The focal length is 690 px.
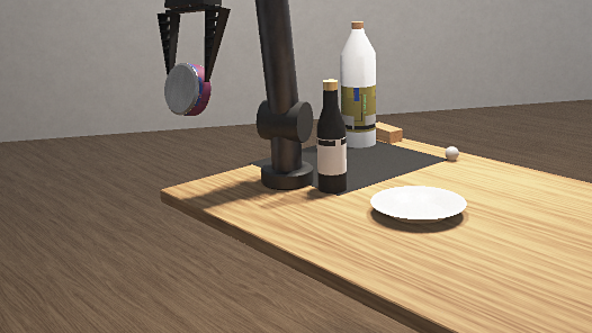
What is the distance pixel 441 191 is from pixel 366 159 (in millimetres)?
317

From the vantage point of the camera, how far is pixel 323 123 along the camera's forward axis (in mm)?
1404

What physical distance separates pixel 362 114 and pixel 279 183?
373mm

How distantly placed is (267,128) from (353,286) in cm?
48.9

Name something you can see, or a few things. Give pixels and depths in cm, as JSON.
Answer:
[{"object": "block", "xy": [388, 133], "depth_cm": 177.7}, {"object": "can", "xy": [187, 90], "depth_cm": 109.7}, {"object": "plate", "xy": [418, 204], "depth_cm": 135.9}, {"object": "bottle", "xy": [331, 143], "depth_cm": 140.8}]

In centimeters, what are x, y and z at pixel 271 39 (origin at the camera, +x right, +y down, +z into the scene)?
(-4.8, -25.2, 136.8)

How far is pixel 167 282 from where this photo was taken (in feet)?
9.004

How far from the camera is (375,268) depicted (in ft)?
3.641

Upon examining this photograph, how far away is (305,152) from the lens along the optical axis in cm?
173.2

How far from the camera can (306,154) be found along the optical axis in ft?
5.620

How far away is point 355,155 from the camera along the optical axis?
5.547ft

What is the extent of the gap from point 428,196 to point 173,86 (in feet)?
1.836

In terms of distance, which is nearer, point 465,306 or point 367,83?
point 465,306

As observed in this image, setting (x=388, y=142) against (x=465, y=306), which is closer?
(x=465, y=306)

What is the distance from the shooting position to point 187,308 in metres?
2.546

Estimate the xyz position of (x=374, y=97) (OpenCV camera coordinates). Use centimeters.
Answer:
(19.6, -17.4, 173.7)

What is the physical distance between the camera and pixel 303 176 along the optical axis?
4.817 feet
